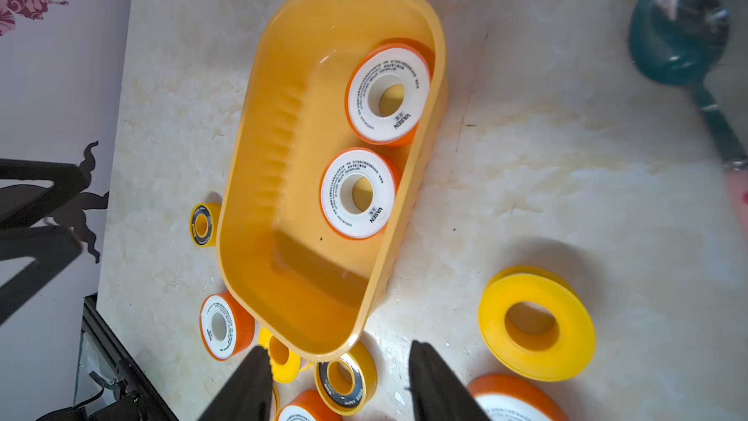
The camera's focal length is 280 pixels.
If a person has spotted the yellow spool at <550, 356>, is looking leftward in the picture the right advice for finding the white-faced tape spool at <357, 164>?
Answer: yes
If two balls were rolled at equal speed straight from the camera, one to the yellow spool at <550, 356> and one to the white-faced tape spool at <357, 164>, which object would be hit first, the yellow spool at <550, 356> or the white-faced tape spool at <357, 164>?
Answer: the yellow spool
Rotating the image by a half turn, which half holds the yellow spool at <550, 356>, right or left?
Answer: left
